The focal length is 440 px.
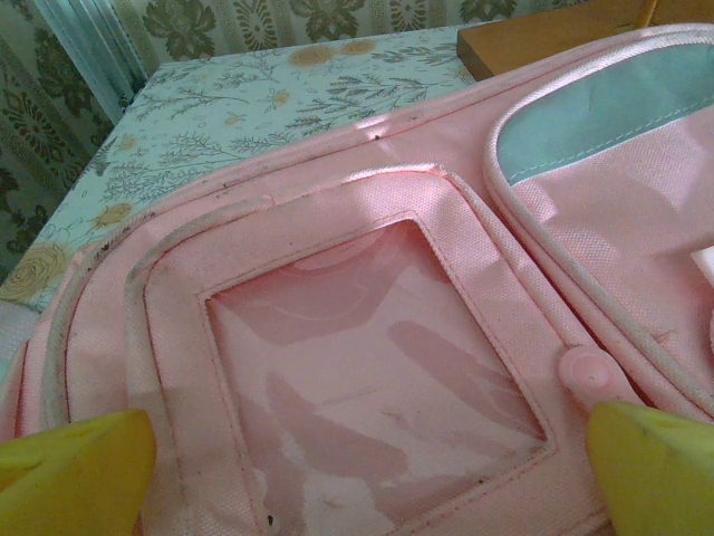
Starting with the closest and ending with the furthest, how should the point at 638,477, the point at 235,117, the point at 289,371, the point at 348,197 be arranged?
the point at 638,477 < the point at 289,371 < the point at 348,197 < the point at 235,117

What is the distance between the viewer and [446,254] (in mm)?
129

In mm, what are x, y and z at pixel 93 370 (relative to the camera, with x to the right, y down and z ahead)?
(-71, 27, 114)

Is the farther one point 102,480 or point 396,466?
point 396,466

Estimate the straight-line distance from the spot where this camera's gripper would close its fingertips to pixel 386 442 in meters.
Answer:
0.017

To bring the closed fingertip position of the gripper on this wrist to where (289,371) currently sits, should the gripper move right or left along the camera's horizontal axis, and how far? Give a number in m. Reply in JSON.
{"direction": "left", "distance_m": 0.021}

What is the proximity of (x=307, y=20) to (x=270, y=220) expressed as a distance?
0.339 m

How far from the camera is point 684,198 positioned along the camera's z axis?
0.133 meters

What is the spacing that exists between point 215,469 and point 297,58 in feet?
1.164

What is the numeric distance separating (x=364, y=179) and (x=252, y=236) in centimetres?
4.1

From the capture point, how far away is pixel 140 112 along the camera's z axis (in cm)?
35.0

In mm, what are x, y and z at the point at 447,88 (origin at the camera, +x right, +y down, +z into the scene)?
(61, -125, 301)

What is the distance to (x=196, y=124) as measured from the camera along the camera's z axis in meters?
0.323

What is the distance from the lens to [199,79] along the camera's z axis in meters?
0.373

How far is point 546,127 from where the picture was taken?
6.04 inches

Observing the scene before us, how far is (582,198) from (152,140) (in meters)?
0.296

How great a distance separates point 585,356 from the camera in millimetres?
102

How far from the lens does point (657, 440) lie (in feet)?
0.238

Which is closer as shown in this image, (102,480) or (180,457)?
(102,480)

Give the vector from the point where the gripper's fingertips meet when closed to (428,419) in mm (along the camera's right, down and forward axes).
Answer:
(15, 4, 16)

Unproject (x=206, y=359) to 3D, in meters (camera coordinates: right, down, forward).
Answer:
(-0.041, 0.024, 0.116)

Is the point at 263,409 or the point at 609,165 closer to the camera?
the point at 263,409

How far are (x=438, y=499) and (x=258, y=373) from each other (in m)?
0.056

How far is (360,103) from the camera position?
0.307 meters

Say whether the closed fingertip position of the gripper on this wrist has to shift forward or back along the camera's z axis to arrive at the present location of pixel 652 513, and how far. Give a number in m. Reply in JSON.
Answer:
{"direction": "back", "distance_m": 0.020}

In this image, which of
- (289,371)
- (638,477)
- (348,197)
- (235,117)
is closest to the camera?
(638,477)

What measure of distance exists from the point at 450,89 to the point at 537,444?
259mm
